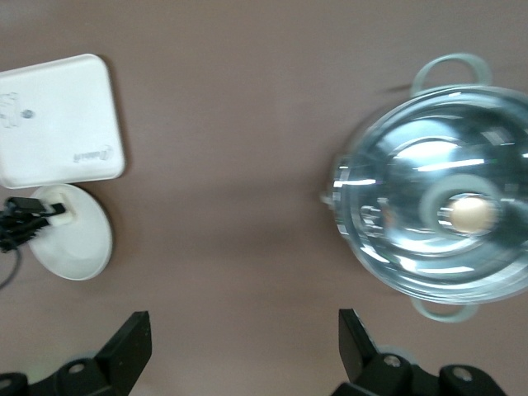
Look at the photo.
- You're looking through the wrist camera. How would you move to aim straight at the pot @ x=427, y=195?
(A) left: 0.179 meters / up: 0.044 meters
(B) right: 0.179 meters / up: 0.044 meters
(C) right: 0.179 meters / down: 0.044 meters
(D) left: 0.179 meters / down: 0.044 meters
- B
- How far away along the pointing direction is the pot @ x=427, y=195 from the gripper fingertips?
(A) 0.102 meters
(B) 0.169 meters
(C) 0.062 meters
- B
